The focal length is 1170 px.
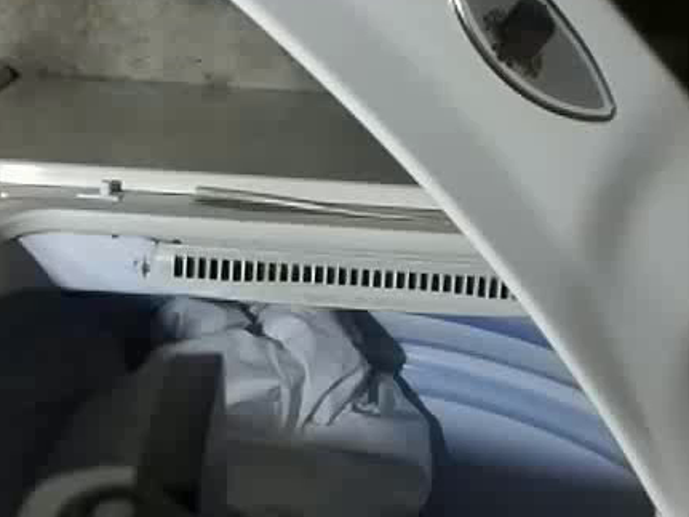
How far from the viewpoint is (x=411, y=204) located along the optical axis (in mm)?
930

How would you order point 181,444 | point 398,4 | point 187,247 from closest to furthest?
1. point 181,444
2. point 398,4
3. point 187,247

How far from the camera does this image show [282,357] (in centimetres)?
95.4

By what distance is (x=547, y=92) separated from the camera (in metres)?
0.432

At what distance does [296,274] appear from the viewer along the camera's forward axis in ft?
2.961

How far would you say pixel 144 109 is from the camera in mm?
1177

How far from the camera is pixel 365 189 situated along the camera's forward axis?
0.929 m

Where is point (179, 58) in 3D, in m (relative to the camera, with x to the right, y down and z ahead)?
(-0.187, -0.227, 1.326)

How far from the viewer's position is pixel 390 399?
944mm

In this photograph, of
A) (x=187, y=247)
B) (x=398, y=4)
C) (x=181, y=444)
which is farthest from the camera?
(x=187, y=247)

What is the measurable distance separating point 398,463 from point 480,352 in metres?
0.133

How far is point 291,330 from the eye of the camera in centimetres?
95.8

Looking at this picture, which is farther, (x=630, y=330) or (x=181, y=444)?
(x=630, y=330)

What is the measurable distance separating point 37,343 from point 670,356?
564mm

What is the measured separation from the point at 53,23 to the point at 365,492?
73.4 cm

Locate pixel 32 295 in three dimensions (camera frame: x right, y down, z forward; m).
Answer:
(-0.243, 0.029, 0.910)

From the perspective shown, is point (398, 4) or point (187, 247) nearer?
point (398, 4)

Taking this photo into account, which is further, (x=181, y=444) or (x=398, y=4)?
(x=398, y=4)

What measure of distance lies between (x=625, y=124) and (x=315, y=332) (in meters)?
0.541

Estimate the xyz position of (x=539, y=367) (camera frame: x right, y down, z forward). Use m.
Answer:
(0.157, 0.088, 0.948)

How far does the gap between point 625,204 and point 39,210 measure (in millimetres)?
558

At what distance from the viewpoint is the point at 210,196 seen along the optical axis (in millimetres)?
923

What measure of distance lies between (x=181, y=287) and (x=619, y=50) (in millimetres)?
516
